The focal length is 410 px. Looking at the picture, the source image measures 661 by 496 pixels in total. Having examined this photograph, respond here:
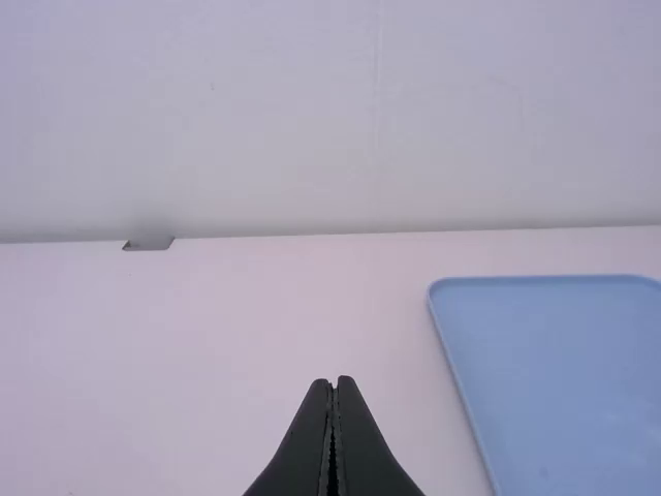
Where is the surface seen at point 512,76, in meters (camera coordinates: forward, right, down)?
(0.504, 0.227, -0.221)

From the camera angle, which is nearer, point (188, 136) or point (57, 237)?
point (188, 136)

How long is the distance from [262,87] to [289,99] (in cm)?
3.6

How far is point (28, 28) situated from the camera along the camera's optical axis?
0.47 metres

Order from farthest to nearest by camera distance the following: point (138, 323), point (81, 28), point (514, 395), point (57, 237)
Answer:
point (57, 237) → point (81, 28) → point (138, 323) → point (514, 395)

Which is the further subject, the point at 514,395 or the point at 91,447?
the point at 514,395

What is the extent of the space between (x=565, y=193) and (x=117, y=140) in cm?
63.1

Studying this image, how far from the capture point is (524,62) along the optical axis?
1.629 ft

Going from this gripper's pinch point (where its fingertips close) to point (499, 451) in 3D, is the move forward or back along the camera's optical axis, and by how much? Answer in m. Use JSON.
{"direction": "forward", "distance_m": 0.195}

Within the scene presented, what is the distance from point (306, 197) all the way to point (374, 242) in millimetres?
117

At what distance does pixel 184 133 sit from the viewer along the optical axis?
535 mm

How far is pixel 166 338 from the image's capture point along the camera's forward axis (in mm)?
396

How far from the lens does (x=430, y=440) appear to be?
29.7 cm

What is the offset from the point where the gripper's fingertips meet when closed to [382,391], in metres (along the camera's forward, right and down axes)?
(0.243, 0.042, 0.081)

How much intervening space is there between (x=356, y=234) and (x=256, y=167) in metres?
0.17

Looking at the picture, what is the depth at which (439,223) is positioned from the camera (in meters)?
0.60

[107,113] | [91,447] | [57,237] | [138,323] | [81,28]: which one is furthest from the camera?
[57,237]

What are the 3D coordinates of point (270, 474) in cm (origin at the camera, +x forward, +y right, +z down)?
(5.7, -0.9, 3.1)

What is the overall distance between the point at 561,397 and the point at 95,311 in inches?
17.99

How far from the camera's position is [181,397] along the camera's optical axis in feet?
1.09

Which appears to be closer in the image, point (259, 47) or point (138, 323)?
point (138, 323)

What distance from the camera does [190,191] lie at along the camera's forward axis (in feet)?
1.88

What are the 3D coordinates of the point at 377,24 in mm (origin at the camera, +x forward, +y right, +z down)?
(474, 54, -270)

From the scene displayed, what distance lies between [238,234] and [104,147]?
0.21m

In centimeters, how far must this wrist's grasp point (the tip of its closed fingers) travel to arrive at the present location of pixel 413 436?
23.8

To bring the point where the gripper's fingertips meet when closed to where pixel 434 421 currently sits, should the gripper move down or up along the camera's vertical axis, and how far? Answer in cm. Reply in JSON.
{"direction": "down", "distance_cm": 9.5}

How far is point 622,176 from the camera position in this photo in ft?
1.88
